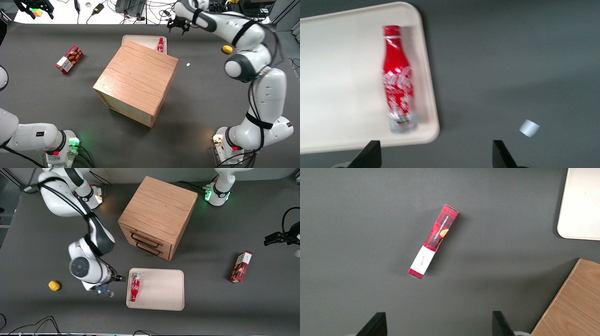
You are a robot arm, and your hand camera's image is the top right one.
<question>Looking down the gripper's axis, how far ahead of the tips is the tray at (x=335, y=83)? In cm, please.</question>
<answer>Around 21.8 cm to go.</answer>
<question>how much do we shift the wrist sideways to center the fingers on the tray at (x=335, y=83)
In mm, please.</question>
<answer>Probably 209 mm left.</answer>
